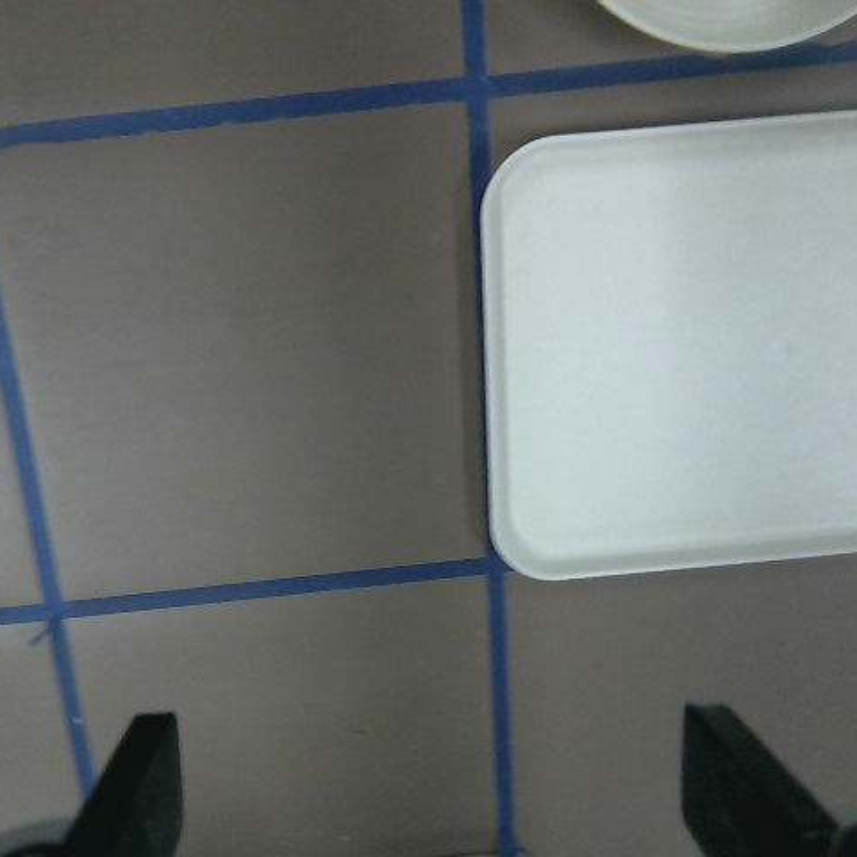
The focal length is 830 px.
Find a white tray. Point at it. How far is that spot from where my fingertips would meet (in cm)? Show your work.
Where the fingertips would meet: at (425, 727), depth ≈ 16.0 cm
White tray: at (707, 311), depth ≈ 41.3 cm
Ahead = object depth - fingertip depth = 41.3 - 16.0 = 25.3 cm
Right of the fingertips ≈ 15.9 cm
Down from the fingertips ≈ -11.6 cm
Total distance = sqrt(ahead^2 + right^2 + down^2) = sqrt(25.3^2 + 15.9^2 + (-11.6)^2) = 32.1 cm
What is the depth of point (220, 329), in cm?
40.9
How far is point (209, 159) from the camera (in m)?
0.387
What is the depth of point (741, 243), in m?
0.404
